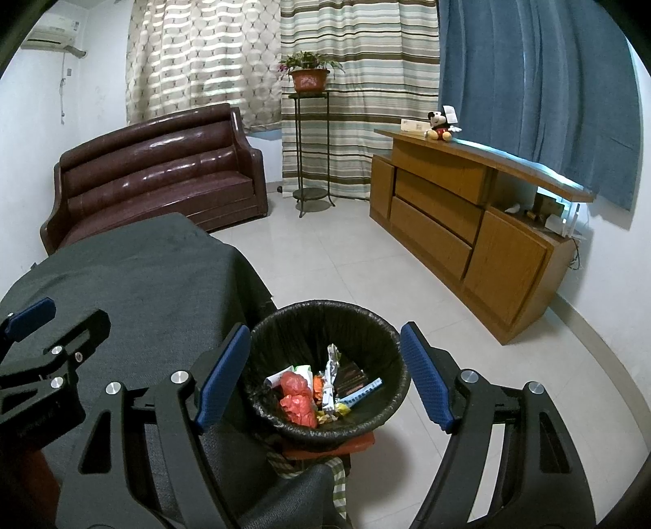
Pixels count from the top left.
the point at 205,241 distance to camera:
449 millimeters
the point at 501,143 distance to camera:
980 millimeters
the point at 261,132 distance to camera:
1980 millimeters
the point at 446,344 distance to camera:
864 millimeters
